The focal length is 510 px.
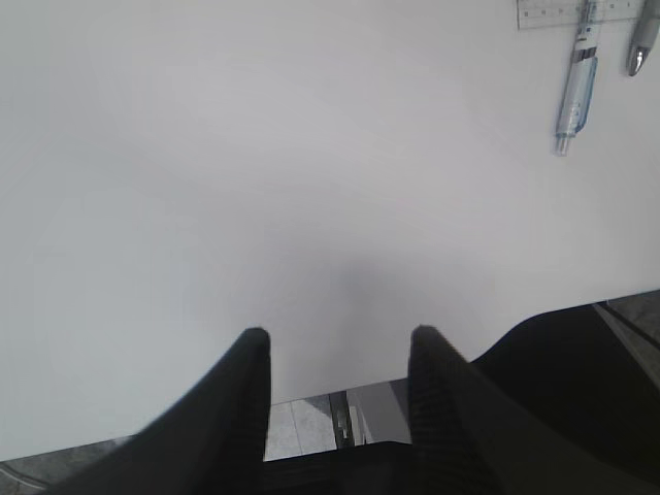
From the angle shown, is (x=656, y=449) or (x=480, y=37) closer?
(x=480, y=37)

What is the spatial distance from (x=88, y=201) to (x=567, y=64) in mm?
268

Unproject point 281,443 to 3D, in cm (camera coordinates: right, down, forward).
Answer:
(-10.5, 45.2, 108.4)

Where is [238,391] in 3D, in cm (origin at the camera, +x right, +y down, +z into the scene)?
(-1.6, 2.8, 8.8)

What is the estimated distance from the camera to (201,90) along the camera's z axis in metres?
0.266

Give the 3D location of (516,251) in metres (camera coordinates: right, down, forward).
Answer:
(0.108, 0.012, 0.297)

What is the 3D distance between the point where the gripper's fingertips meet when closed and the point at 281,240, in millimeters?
170

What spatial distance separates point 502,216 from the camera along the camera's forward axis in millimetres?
292

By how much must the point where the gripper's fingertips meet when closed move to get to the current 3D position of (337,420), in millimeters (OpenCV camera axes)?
(12, 326, 842)

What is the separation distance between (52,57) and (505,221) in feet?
0.844

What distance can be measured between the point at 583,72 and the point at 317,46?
0.140 m

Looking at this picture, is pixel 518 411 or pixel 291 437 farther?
pixel 291 437

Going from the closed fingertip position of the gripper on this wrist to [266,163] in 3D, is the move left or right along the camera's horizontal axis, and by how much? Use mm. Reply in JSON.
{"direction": "left", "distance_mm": 37}

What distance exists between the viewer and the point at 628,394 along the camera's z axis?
0.524 metres

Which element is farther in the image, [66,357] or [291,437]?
[291,437]

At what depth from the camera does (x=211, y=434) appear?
7.5cm

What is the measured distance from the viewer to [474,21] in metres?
0.268

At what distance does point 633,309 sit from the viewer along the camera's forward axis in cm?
109.3

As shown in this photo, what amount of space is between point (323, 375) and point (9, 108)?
22.4cm

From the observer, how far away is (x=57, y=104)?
0.865 feet

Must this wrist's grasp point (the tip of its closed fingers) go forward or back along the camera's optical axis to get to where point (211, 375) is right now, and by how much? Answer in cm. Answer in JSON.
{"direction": "back", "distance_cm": 2.6}

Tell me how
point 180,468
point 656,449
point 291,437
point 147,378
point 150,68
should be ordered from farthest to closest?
point 291,437, point 656,449, point 147,378, point 150,68, point 180,468

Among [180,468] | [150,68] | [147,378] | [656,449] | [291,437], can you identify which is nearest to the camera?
[180,468]

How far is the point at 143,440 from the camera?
0.242ft

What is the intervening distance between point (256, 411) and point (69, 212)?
220 mm

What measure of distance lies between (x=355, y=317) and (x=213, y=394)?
215 mm

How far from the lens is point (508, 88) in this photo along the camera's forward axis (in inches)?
10.89
